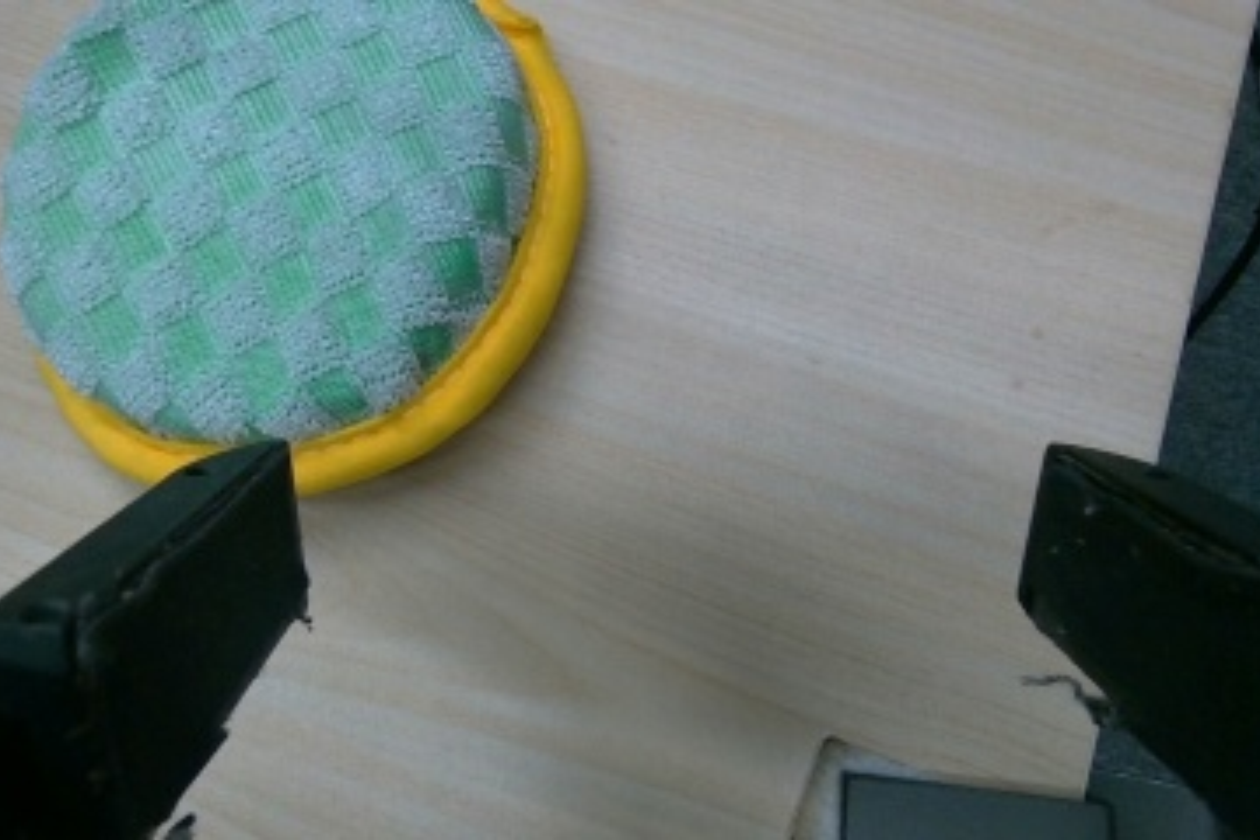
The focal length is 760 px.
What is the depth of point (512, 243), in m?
0.147
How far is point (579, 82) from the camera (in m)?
0.177
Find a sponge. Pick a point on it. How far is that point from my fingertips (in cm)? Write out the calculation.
Where the fingertips would meet: at (654, 463), depth: about 11.2 cm
Sponge: at (285, 229), depth: about 14.0 cm
Ahead = object depth - fingertip depth = 14.0 - 11.2 = 2.8 cm
Right of the fingertips: about -6.6 cm
Down from the fingertips: about -4.2 cm
Distance = sqrt(ahead^2 + right^2 + down^2) = sqrt(2.8^2 + (-6.6)^2 + (-4.2)^2) = 8.3 cm
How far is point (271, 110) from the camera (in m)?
0.146
